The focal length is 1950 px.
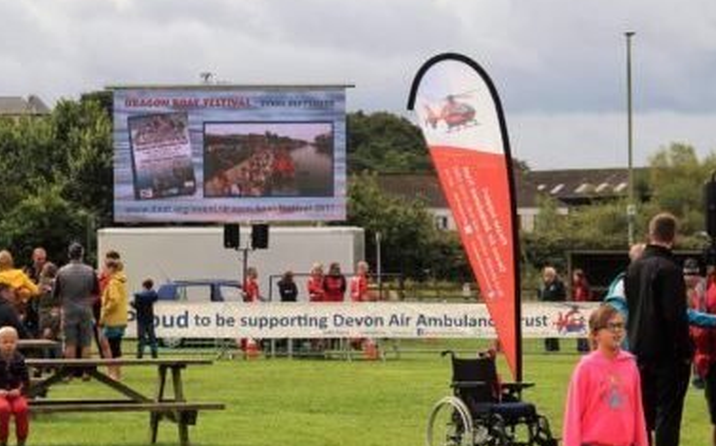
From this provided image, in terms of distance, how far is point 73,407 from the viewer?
58.1 ft

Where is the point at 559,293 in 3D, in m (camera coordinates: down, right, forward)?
(1.51, 4.32, 41.99)

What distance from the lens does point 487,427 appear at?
15.6 m

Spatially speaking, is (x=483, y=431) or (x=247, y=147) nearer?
(x=483, y=431)

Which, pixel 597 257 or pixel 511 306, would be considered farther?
pixel 597 257

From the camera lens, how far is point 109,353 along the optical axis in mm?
30081

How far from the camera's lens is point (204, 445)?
18515 mm

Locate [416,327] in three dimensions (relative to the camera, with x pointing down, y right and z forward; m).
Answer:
(2.03, 1.14, 38.02)

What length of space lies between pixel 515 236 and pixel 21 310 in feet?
37.1

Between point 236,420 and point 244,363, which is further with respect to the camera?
point 244,363

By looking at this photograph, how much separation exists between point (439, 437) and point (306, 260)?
29177 millimetres

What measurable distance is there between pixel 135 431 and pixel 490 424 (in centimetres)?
550

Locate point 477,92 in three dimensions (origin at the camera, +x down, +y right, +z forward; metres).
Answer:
(-1.13, 1.03, 16.82)

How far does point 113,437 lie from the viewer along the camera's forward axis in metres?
19.2

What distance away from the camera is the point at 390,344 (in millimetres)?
41930

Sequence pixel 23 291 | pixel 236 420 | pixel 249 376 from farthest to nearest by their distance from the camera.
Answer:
pixel 249 376, pixel 23 291, pixel 236 420

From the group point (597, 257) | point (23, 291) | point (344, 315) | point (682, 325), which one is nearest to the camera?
point (682, 325)

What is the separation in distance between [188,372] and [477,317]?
8.27 m

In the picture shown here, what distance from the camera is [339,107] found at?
165 ft

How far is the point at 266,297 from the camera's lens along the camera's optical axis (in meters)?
47.6

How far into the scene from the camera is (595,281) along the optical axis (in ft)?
165

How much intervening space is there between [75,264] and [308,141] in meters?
24.0

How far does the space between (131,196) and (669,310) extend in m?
37.3
